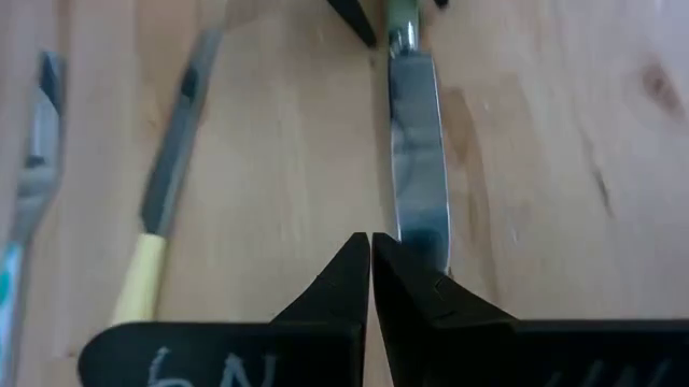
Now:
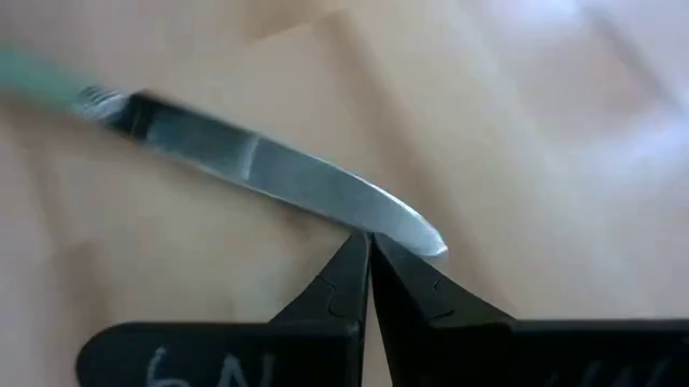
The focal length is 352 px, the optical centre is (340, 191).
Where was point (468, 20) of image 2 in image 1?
out of view
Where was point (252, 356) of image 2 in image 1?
on the gripper
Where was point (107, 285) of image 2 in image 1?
[472, 120]
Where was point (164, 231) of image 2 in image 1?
[524, 84]
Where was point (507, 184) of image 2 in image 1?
out of view
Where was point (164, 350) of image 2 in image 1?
on the gripper
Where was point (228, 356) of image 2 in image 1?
on the gripper
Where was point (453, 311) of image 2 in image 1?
on the gripper
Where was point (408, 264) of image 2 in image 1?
on the gripper
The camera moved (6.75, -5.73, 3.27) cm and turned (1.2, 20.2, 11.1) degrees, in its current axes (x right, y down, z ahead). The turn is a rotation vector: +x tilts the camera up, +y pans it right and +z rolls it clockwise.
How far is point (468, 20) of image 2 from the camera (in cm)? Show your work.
Same point in image 1: out of view, so can't triangulate
Estimated depth ≈ 13.7 cm
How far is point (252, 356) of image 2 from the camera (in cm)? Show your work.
Same point in image 1: it moves with the camera, so can't triangulate
Estimated depth ≈ 3.4 cm
